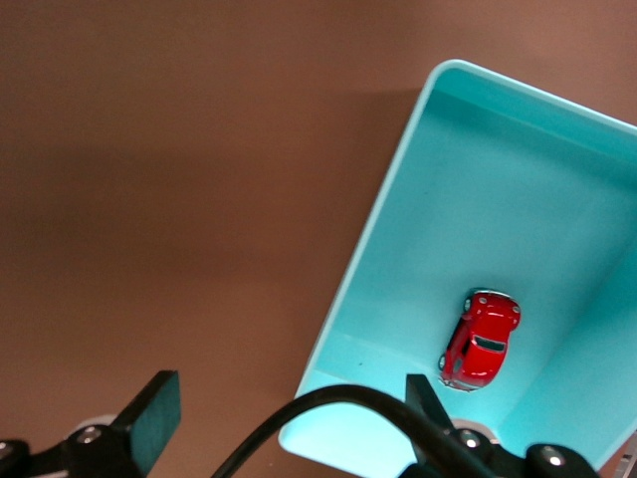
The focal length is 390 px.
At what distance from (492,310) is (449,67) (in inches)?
8.37

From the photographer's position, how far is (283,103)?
1.002 feet

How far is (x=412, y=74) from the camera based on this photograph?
0.938ft

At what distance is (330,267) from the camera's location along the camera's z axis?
1.154 ft

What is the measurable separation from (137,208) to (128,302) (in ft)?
0.35

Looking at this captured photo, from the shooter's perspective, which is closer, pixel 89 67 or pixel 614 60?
pixel 614 60

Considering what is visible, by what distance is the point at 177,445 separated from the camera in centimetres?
46.0

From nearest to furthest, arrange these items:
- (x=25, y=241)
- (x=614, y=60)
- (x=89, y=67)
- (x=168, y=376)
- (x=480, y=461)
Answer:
(x=480, y=461), (x=168, y=376), (x=614, y=60), (x=89, y=67), (x=25, y=241)

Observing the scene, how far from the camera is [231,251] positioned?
1.180ft

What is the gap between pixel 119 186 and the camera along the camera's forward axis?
35.1cm

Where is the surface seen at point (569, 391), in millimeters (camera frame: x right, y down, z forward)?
(224, 136, 343)

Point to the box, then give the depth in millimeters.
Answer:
[398,229], 342 millimeters

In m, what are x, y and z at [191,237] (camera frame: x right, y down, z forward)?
(-0.121, -0.003, 0.360)

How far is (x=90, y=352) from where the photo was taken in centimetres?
42.8

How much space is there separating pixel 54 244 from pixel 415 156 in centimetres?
36.0

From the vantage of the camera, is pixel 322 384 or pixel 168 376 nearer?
pixel 168 376

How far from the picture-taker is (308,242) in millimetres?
346

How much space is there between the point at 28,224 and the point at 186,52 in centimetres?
24.1
